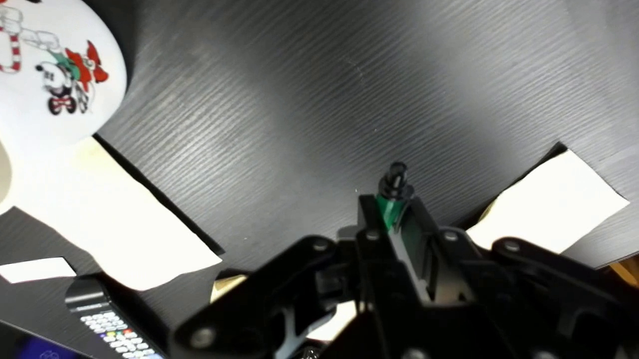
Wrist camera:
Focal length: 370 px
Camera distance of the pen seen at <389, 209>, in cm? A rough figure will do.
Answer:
15 centimeters.
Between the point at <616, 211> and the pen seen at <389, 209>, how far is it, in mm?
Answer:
302 millimeters.
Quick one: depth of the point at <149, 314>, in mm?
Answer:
421 millimeters.
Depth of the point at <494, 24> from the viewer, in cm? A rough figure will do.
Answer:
23 centimeters.
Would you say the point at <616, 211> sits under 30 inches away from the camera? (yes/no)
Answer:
Yes.
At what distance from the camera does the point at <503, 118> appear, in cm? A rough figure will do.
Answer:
27 centimeters.
